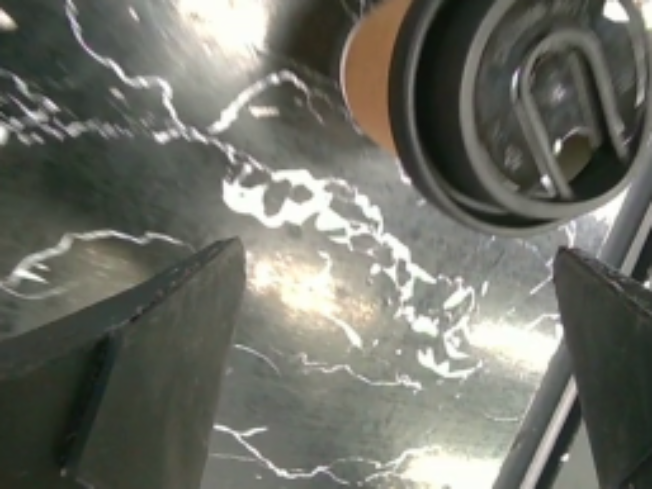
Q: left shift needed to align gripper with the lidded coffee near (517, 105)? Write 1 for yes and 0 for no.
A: 0
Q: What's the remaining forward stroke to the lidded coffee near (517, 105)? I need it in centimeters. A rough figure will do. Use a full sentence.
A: Projected onto the approach axis, the distance from the fingertips to the lidded coffee near (517, 105) comes to 4 cm.
